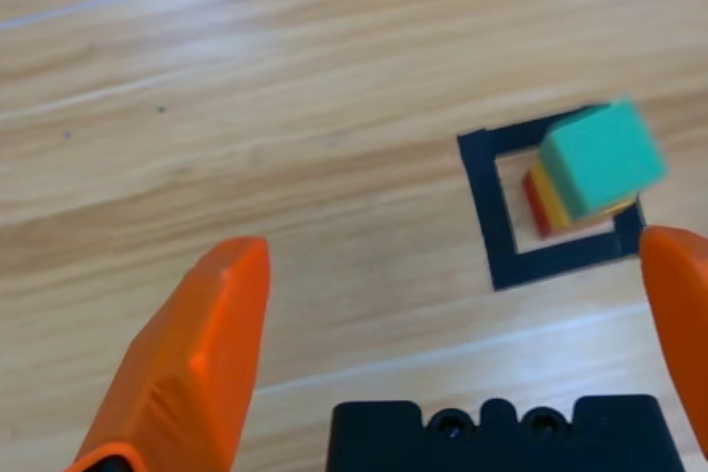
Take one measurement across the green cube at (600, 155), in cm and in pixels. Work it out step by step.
Real span ≈ 4.3 cm
Edges: (580, 114), (622, 199)
Span in pixels = √((622 - 580)² + (199 - 114)²) = 95 px
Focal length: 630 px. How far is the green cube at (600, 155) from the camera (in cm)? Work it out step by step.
Distance = focal length × real span / span in pixels = 630 × 4.3 / 95 = 28.5 cm
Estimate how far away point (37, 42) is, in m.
0.436
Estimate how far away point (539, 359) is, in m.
0.384
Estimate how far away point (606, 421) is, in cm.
7.8
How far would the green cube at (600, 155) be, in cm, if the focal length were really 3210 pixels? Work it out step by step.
Distance = focal length × real span / span in pixels = 3210 × 4.3 / 95 = 145.3 cm
